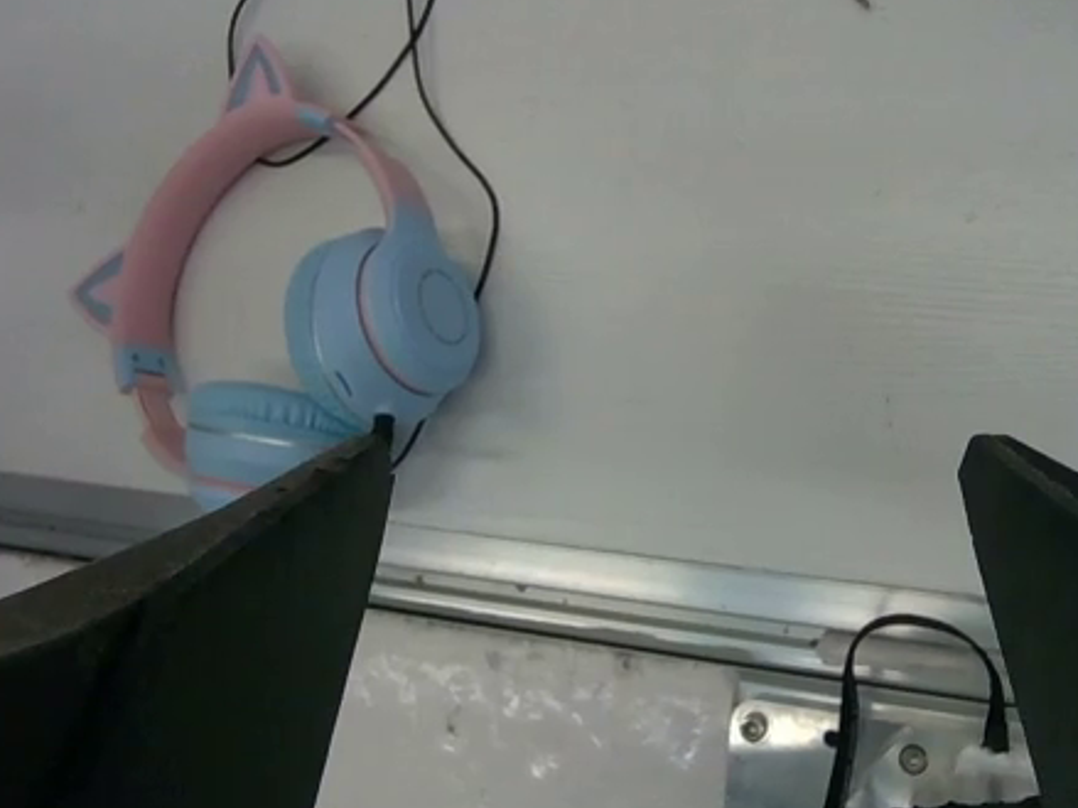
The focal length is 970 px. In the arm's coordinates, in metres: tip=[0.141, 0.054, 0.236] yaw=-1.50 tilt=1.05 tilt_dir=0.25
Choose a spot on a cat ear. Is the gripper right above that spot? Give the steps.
Cat ear: at (261, 79)
Where the gripper would land: (869, 468)
Error right in the picture ≈ -0.280 m
Error up in the picture ≈ 0.190 m
Picture right, in the arm's axes = (cos(yaw), sin(yaw)) = (cos(-1.50), sin(-1.50)) = (0.071, -0.997)
Picture up, in the arm's axes = (-sin(yaw), cos(yaw)) = (0.997, 0.071)
Move = error right · picture right + error up · picture up = -0.280 · (0.071, -0.997) + 0.190 · (0.997, 0.071) = (0.170, 0.293) m
Target = tip + move = (0.141, 0.054) + (0.170, 0.293) = (0.311, 0.347) m
Distance to move = √(0.170² + 0.293²) = 0.339 m
Lined up (within 0.02 m)? 0.339 ≥ 0.02, so no
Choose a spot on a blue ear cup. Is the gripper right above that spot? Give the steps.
Blue ear cup: at (249, 431)
Where the gripper would land: (869, 468)
Error right in the picture ≈ -0.236 m
Error up in the picture ≈ 0.018 m
Picture right, in the arm's axes = (cos(yaw), sin(yaw)) = (cos(-1.50), sin(-1.50)) = (0.071, -0.997)
Picture up, in the arm's axes = (-sin(yaw), cos(yaw)) = (0.997, 0.071)
Move = error right · picture right + error up · picture up = -0.236 · (0.071, -0.997) + 0.018 · (0.997, 0.071) = (0.001, 0.237) m
Target = tip + move = (0.141, 0.054) + (0.001, 0.237) = (0.142, 0.291) m
Distance to move = √(0.001² + 0.237²) = 0.237 m
Lined up (within 0.02 m)? 0.237 ≥ 0.02, so no
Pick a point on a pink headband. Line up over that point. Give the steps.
Pink headband: at (124, 295)
Where the gripper would land: (869, 468)
Error right in the picture ≈ -0.358 m
Error up in the picture ≈ 0.089 m
Picture right, in the arm's axes = (cos(yaw), sin(yaw)) = (cos(-1.50), sin(-1.50)) = (0.071, -0.997)
Picture up, in the arm's axes = (-sin(yaw), cos(yaw)) = (0.997, 0.071)
Move = error right · picture right + error up · picture up = -0.358 · (0.071, -0.997) + 0.089 · (0.997, 0.071) = (0.063, 0.363) m
Target = tip + move = (0.141, 0.054) + (0.063, 0.363) = (0.204, 0.417) m
Distance to move = √(0.063² + 0.363²) = 0.368 m
Already lined up (within 0.02 m)? 0.368 ≥ 0.02, so no
